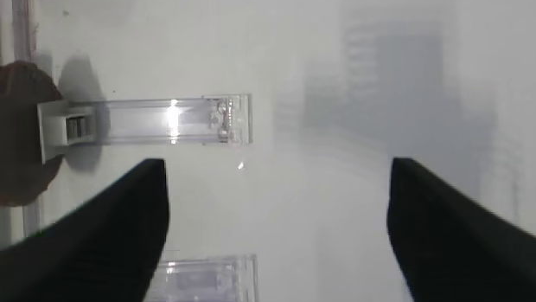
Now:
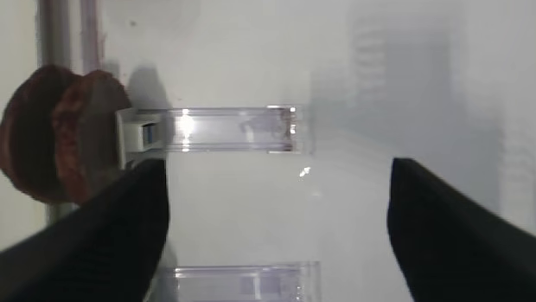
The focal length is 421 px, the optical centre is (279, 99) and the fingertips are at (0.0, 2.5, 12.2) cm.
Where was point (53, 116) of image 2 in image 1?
out of view
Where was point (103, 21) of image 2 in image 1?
[35, 11]
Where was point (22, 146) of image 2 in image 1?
out of view
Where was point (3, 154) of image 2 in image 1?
out of view
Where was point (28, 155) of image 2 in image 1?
out of view
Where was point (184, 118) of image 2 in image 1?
[118, 110]
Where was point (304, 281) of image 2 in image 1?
[241, 274]
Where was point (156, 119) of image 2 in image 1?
[87, 112]
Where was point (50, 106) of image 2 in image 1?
out of view
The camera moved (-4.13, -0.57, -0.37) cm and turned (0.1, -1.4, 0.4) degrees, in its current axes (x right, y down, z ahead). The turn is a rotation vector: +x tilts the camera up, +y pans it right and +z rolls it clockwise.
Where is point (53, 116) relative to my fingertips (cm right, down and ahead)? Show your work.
Same point in image 1: out of view, so can't triangulate
Depth ≈ 24.1 cm
Right of the camera = (x - centre x) * depth / focal length = (53 - 279) * 24.1 / 421 = -12.9 cm
Down from the camera = (y - centre y) * depth / focal length = (116 - 99) * 24.1 / 421 = 1.0 cm
From the fingertips = (right, down, depth) - fingertips = (-12.9, 1.0, 24.1) - (0.0, 2.5, 12.2) = (-12.9, -1.5, 11.9) cm
Between the fingers? no
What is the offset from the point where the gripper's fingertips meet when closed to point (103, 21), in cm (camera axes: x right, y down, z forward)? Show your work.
Same point in image 1: (35, 11)
Lens distortion: small
Corrected for the turn = (35, 11) rotated by (-0.1, 1.4, -0.4) degrees = (48, 15)
Disparity in x = 48 - 103 = -55 px
Pixels from centre = 48 - 279 = -231 px
Depth = (focal length * move right - pixels from centre * move ahead) / disparity = (421 * (-4.13) - (-231) * (-0.37)) / (-55) = (-1738.73 - 85.47) / (-55) = -1824.2 / (-55) = 33.2 cm
Right of the camera = (x - centre x) * depth / focal length = (103 - 279) * 33.2 / 421 = -13.9 cm
Down from the camera = (y - centre y) * depth / focal length = (21 - 99) * 33.2 / 421 = -6.2 cm
From the fingertips = (right, down, depth) - fingertips = (-13.9, -6.2, 33.2) - (0.0, 2.5, 12.2) = (-13.9, -8.7, 21.0) cm
Between the fingers? no
